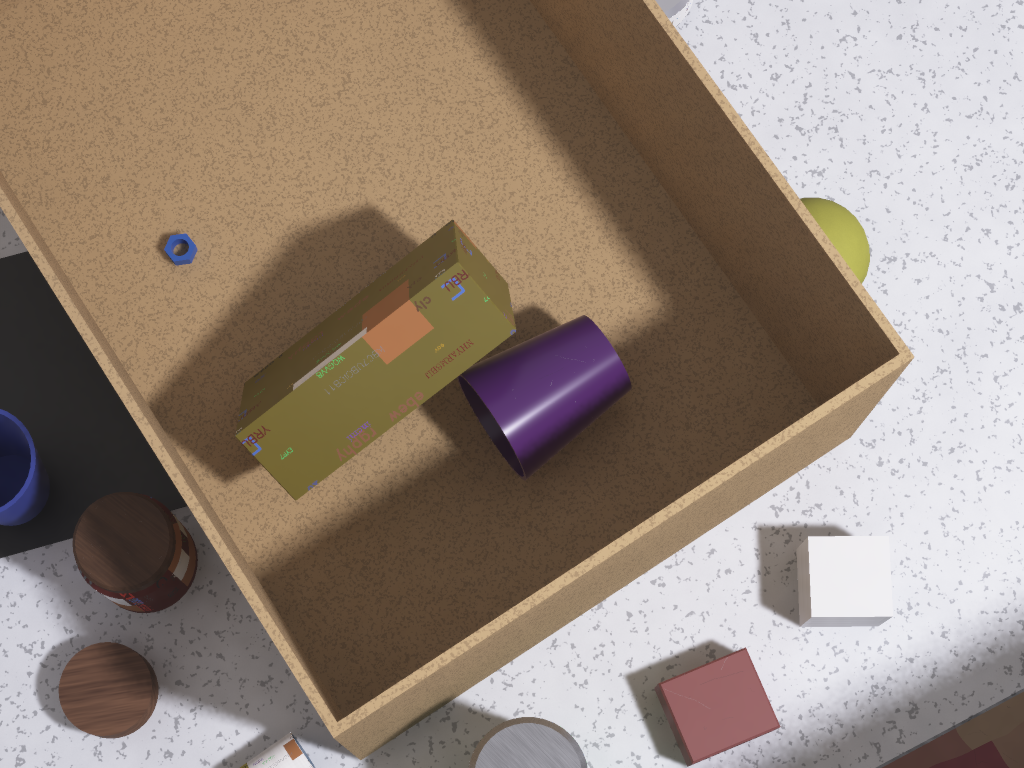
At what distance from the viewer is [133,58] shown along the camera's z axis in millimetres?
1437

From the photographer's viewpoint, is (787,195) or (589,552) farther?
(589,552)

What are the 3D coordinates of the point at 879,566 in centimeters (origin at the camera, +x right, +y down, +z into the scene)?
(24.0, 11.9, 130.1)

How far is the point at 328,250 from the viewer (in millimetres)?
1403

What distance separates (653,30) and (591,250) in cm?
21.6

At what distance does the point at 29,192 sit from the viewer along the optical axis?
1413 mm

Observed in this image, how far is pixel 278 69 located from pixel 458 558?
379 millimetres

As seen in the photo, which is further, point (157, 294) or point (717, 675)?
point (157, 294)

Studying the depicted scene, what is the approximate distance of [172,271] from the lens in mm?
1399

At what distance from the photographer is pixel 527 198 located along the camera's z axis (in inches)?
55.65

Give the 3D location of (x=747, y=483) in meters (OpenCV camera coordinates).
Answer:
(0.146, 0.062, 1.232)

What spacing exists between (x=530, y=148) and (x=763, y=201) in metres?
0.246

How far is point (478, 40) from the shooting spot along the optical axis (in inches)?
56.78

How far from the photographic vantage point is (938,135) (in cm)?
143.0

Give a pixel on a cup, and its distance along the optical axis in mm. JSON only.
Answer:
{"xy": [545, 392], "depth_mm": 1298}

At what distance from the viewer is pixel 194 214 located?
1409 mm

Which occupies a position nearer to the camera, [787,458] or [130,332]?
[787,458]

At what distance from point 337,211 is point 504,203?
0.118 meters
